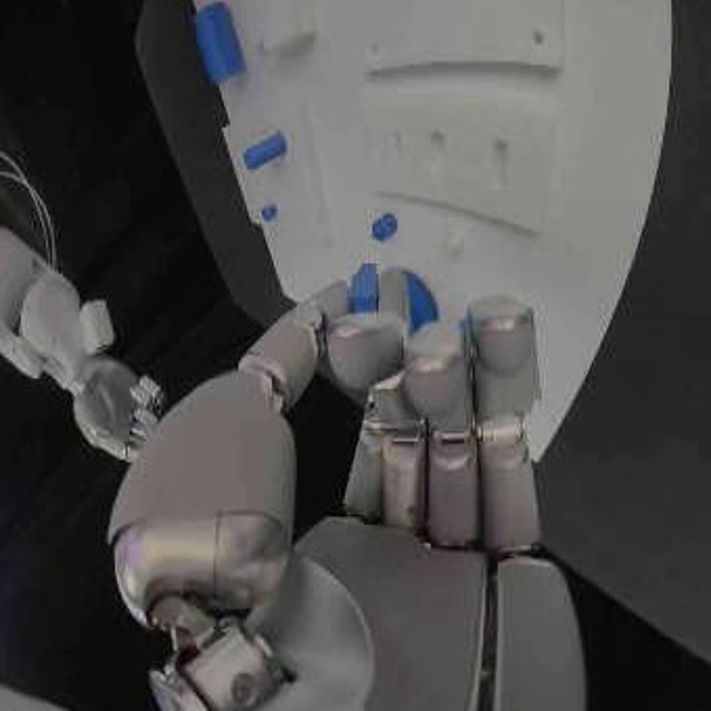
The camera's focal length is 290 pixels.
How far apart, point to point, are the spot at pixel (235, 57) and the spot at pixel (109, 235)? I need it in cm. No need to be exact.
Around 100 centimeters.
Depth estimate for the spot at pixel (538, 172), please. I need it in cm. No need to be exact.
The camera is 11 centimeters from the spot at pixel (538, 172).
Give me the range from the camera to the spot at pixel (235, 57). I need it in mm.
The spot at pixel (235, 57) sits about 195 millimeters away.
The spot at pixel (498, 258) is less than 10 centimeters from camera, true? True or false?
false
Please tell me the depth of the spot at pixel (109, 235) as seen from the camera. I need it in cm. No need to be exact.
Around 78 centimeters.
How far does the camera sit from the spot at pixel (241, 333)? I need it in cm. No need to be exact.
109 centimeters.
